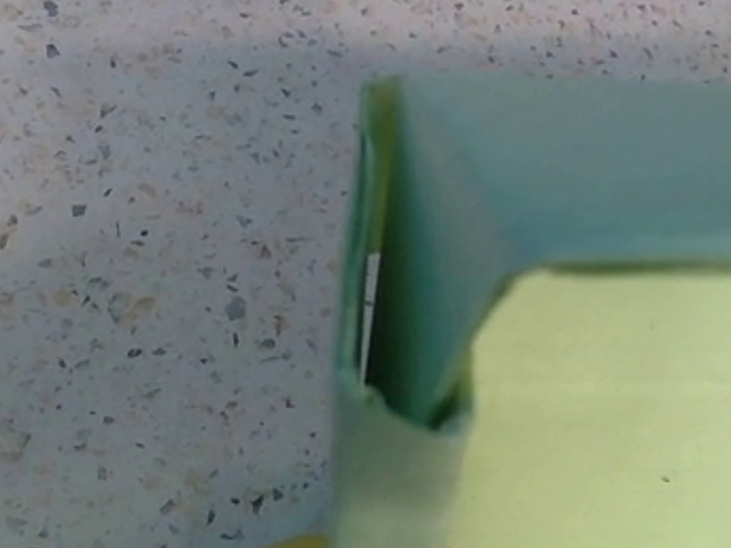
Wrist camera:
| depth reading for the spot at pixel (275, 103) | 7.6 in |
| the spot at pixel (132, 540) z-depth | 5.9 in |
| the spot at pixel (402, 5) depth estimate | 8.4 in |
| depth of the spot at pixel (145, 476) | 6.1 in |
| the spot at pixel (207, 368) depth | 6.5 in |
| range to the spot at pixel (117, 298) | 6.6 in |
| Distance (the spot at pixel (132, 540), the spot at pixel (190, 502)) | 0.5 in |
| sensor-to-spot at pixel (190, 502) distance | 6.1 in |
